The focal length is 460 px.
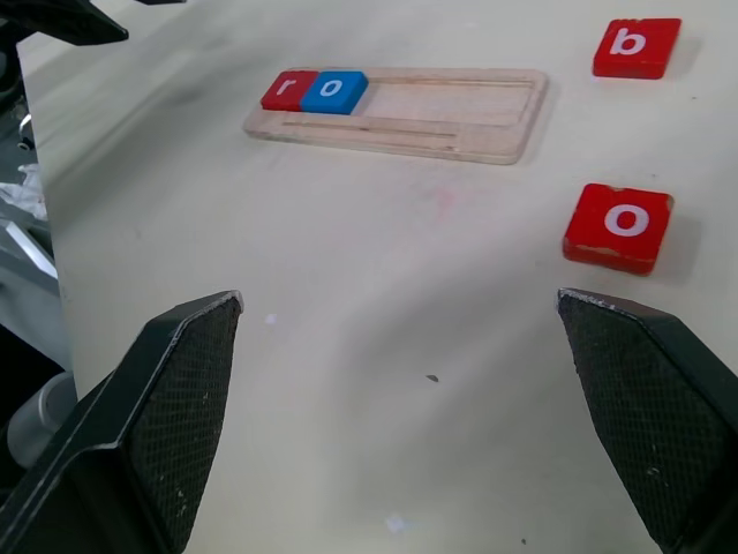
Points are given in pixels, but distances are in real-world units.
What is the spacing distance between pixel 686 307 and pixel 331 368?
4.75 inches

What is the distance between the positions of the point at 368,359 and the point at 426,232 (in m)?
0.061

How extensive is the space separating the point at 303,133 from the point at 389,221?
0.090 metres

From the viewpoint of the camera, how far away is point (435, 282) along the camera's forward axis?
0.177 meters

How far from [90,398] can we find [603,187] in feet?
0.569

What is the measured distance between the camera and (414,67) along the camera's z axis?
0.267 meters

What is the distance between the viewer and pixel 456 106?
23.6cm

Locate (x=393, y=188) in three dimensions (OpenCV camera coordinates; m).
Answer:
(0.014, -0.041, 0.215)

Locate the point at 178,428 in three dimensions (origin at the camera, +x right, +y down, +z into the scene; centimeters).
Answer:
(-2.8, 2.3, 6.8)

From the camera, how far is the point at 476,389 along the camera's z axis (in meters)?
0.147

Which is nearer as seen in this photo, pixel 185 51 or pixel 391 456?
pixel 391 456

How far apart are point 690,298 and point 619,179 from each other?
5.6 centimetres

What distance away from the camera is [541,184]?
0.624ft

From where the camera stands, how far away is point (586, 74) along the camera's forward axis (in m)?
0.215

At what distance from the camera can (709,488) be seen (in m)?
0.059

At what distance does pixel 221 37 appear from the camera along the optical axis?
36.7cm

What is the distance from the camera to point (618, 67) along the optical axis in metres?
0.203

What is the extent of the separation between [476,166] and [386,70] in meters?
0.101

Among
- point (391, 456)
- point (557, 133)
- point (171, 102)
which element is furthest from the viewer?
point (171, 102)

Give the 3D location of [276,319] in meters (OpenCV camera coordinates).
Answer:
(-0.037, 0.018, 0.195)

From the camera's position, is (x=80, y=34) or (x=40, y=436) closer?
(x=80, y=34)

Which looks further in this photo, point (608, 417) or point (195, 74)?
point (195, 74)

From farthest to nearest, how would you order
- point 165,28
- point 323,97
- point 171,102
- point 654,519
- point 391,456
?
point 165,28 > point 171,102 > point 323,97 > point 391,456 > point 654,519
